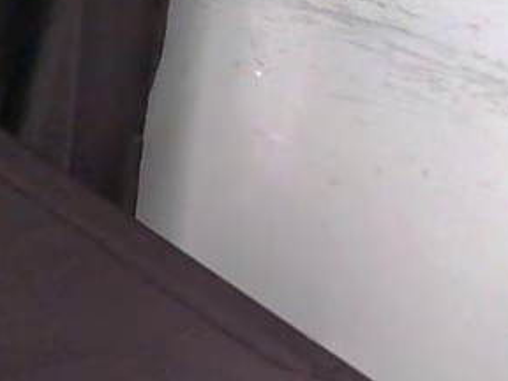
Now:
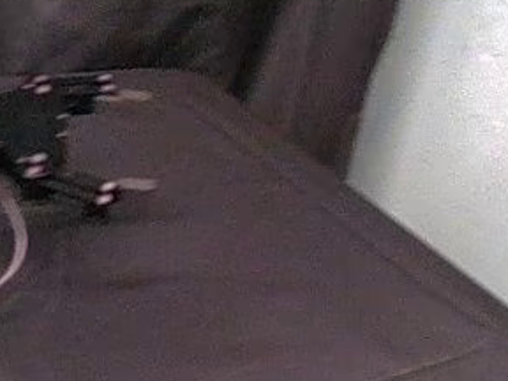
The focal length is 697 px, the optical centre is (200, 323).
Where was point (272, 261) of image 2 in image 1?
[58, 323]
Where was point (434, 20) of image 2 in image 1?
[204, 36]
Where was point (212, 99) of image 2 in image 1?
out of view
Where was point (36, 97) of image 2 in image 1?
out of view
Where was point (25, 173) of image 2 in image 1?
out of view
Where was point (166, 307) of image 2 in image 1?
out of view
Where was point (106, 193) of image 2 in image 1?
out of view
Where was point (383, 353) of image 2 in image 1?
out of view
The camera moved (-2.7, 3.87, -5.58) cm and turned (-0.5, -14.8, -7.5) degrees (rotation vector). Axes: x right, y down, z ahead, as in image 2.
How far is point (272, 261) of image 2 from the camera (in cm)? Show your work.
Same point in image 1: (58, 323)
Lens distortion: small
With the camera's turn undone = (58, 323) rotated by (0.5, 14.8, 7.5) degrees = (241, 310)
Parallax in y = 310 - 261 = 49 px
Pixels from centre = 310 - 323 = -13 px
Depth = (focal length * move down - pixels from centre * move ahead) / parallax = (697 * 3.87 - (-13) * (-5.58)) / 49 = (2697.39 - 72.54) / 49 = 2624.85 / 49 = 53.6 cm
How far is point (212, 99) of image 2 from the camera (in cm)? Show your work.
Same point in image 1: out of view, so can't triangulate
Depth: about 81.2 cm
